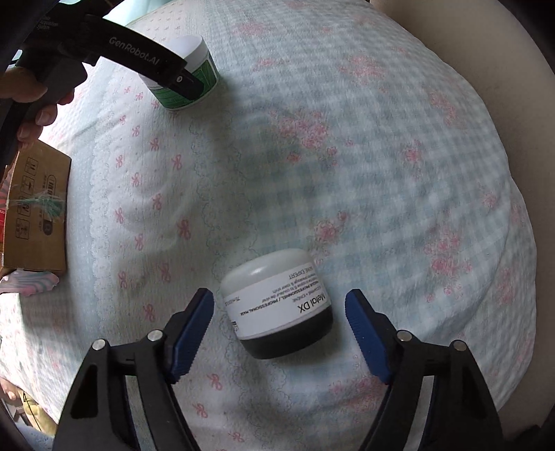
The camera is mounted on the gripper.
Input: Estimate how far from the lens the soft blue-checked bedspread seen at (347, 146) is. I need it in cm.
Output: 14.6
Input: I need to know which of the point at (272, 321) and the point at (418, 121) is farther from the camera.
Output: point at (418, 121)
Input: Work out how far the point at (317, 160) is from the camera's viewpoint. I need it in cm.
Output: 14.8
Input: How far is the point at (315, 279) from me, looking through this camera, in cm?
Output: 10.5
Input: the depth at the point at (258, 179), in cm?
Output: 15.1
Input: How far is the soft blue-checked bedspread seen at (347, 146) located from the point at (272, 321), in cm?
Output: 13.4
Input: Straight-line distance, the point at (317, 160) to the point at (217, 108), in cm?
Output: 10.4
